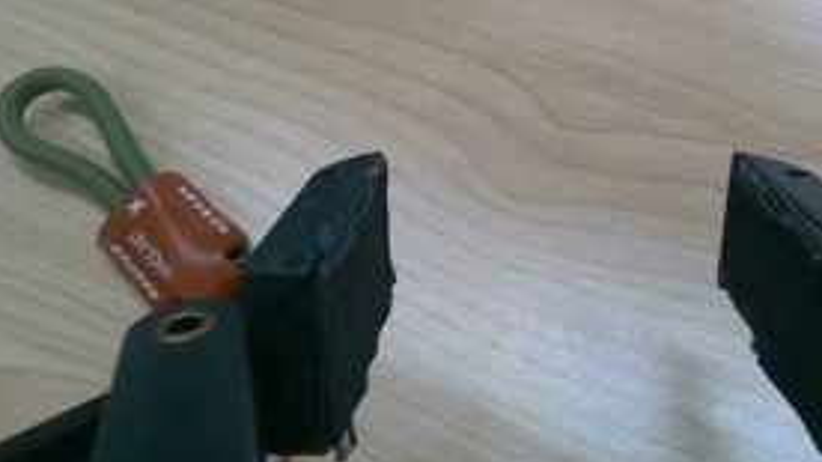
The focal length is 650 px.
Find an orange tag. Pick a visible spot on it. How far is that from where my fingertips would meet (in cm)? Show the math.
Where the fingertips would meet: pixel (553, 201), depth ≈ 11.2 cm
Orange tag: pixel (171, 242), depth ≈ 15.3 cm
Ahead = object depth − fingertip depth = 15.3 − 11.2 = 4.1 cm
Right of the fingertips ≈ -8.7 cm
Down from the fingertips ≈ 1.2 cm
Total distance = √(ahead² + right² + down²) = √(4.1² + (-8.7)² + 1.2²) = 9.7 cm
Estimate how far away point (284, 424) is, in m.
0.07
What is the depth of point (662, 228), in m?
0.15
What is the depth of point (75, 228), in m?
0.17
